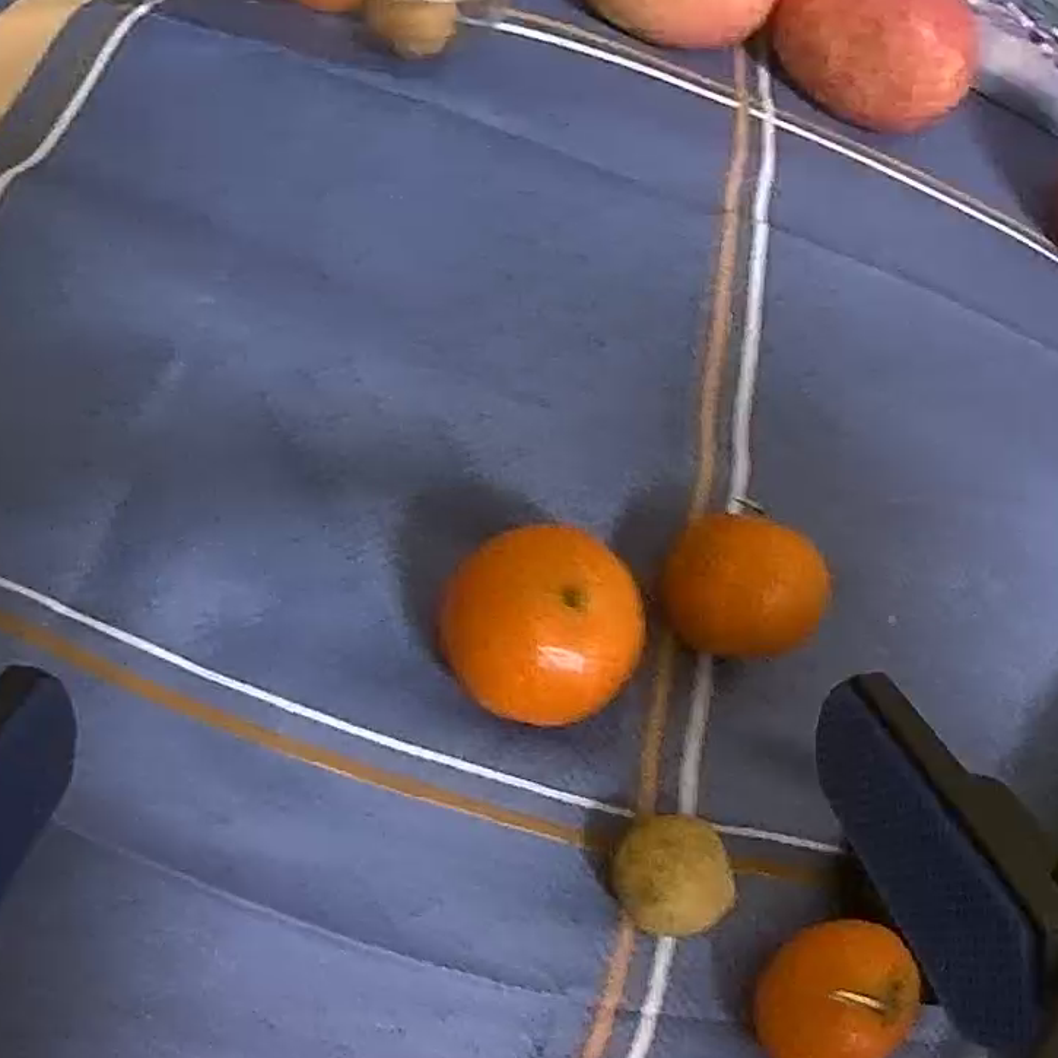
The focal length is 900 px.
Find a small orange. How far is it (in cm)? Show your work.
Position in the image: (539, 619)
Endpoints: (472, 554), (613, 696)
Size in pixels = √((613 − 472)² + (696 − 554)²) = 200 px
Actual size ≈ 3.9 cm
Depth = focal length × actual size / size in pixels = 900 × 3.9 / 200 = 17.6 cm
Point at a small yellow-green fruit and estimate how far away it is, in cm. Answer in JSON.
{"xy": [669, 869], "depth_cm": 15.3}
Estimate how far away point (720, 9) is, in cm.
26.2
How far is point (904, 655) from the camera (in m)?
0.199
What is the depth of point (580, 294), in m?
0.230
